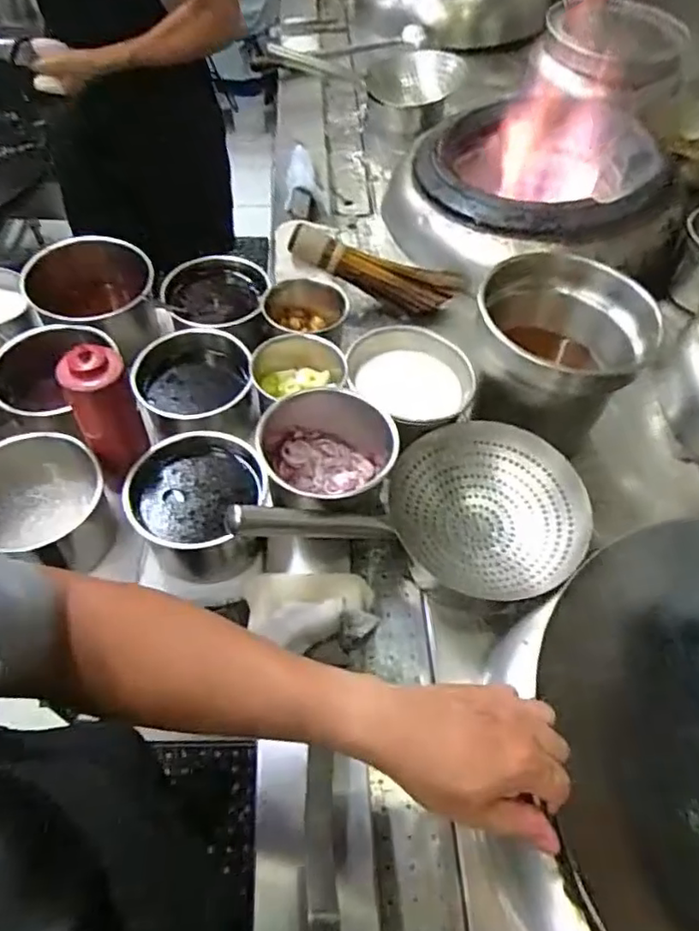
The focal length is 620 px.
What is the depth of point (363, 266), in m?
1.048
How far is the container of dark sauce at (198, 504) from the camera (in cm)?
75.1
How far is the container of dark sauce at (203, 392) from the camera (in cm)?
86.8
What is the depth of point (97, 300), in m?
0.880
